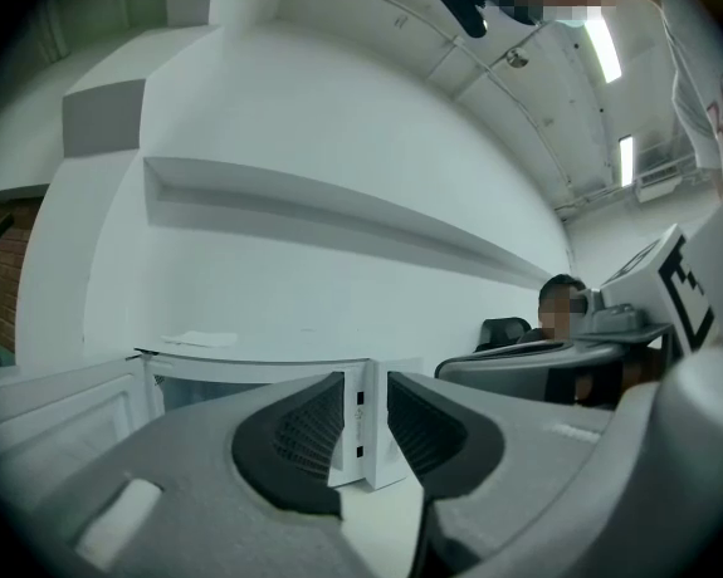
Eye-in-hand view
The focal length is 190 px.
Prompt: Could you estimate how far the spot at 496,219 is from the camera in mm?
Response: It's 981 millimeters away.

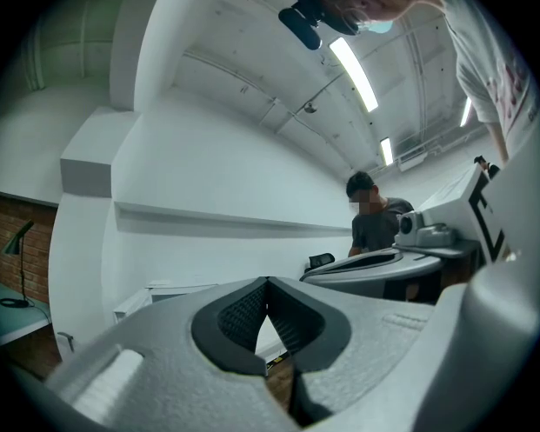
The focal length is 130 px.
Prompt: Could you estimate how far the spot at 278,149 is from the camera in mm?
Response: It's 1864 millimeters away.

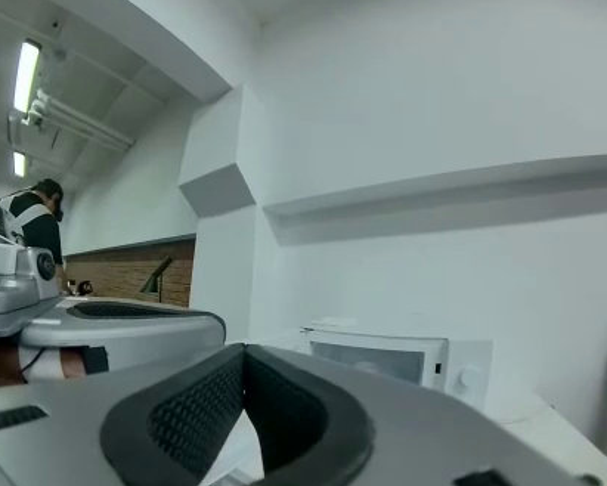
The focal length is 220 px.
Prompt: Could you estimate how far the spot at 406,182 is from the camera in mm?
Response: It's 762 millimeters away.

